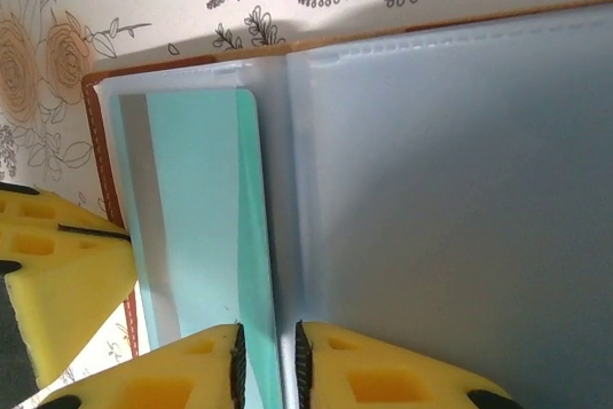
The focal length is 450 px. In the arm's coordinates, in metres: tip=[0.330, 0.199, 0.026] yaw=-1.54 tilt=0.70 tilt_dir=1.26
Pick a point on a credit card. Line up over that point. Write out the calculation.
Credit card: at (199, 230)
Spot straight below the gripper: (279, 336)
Gap right in the image: about -0.023 m
Gap up in the image: about 0.019 m
Image right, in the arm's axes = (cos(yaw), sin(yaw)) = (cos(-1.54), sin(-1.54)) = (0.031, -1.000)
Image up, in the arm's axes = (-sin(yaw), cos(yaw)) = (1.000, 0.031)
Move = gap right * image right + gap up * image up = -0.023 * (0.031, -1.000) + 0.019 * (1.000, 0.031) = (0.018, 0.024) m
New position = tip + move = (0.330, 0.199) + (0.018, 0.024) = (0.348, 0.223) m
Length of the move = sqrt(0.018^2 + 0.024^2) = 0.030 m
Lined up already (within 0.02 m)? 0.030 >= 0.02, so no
